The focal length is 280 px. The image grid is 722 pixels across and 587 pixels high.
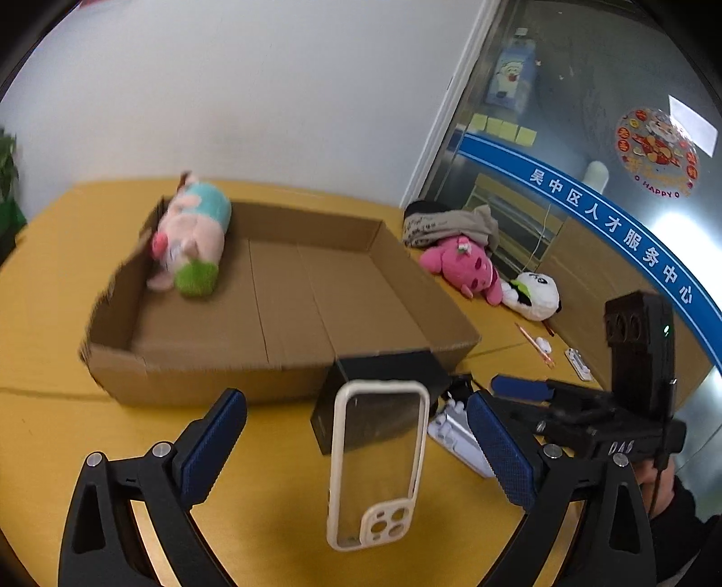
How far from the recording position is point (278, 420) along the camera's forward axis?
0.816 feet

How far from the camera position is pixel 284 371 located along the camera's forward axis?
211mm

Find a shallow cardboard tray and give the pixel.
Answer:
[343,289]

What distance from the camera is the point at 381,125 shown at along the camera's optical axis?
85.9 centimetres

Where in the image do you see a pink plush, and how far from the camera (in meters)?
(464, 266), 0.595 meters

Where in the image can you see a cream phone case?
[377, 465]

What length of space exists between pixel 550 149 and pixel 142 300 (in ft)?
3.712

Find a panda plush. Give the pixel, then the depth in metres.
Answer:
[534,293], 0.627 metres

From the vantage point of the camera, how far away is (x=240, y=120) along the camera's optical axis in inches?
26.01

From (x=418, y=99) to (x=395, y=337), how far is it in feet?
3.162

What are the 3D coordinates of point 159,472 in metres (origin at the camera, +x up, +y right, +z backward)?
(-0.045, -0.054, -0.052)

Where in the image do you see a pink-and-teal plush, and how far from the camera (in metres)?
(192, 235), 0.291 metres

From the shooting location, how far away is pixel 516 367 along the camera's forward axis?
465 mm

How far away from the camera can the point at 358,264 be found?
21.83 inches

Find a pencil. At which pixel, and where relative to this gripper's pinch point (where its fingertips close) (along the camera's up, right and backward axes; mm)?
[534,345], offset (-49, 428, -435)

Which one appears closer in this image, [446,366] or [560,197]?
[446,366]

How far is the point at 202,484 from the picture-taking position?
2.49 inches

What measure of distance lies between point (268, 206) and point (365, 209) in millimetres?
558

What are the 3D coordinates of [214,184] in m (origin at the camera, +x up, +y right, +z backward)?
(0.390, -0.442, -0.715)

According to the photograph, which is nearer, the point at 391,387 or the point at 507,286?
the point at 391,387

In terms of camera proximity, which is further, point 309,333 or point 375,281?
point 375,281

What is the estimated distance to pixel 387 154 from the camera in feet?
3.145

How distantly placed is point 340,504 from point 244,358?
0.603 feet
